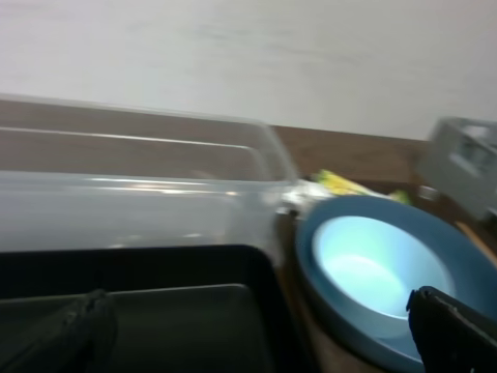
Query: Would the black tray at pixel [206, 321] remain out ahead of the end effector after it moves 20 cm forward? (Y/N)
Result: N.
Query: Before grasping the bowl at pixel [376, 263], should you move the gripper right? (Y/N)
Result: Y.
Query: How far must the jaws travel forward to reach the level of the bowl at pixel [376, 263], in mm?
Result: 203 mm.
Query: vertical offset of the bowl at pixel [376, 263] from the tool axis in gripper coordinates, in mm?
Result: 149 mm down.
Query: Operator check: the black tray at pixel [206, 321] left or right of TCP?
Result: Left.
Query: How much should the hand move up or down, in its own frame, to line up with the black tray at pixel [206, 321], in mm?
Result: 143 mm down.
